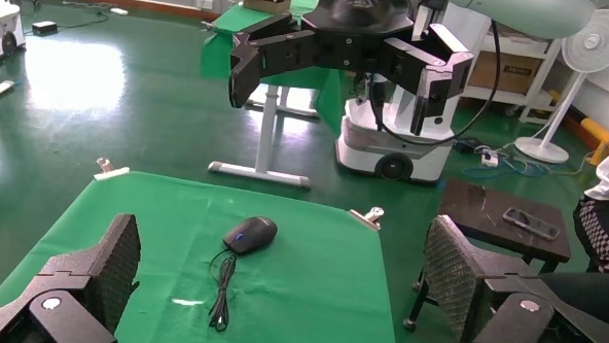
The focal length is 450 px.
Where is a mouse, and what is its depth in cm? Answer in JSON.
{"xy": [249, 237], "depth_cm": 76.5}
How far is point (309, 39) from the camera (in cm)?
29.2
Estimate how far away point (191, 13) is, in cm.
439.9
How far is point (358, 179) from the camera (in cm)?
236.5
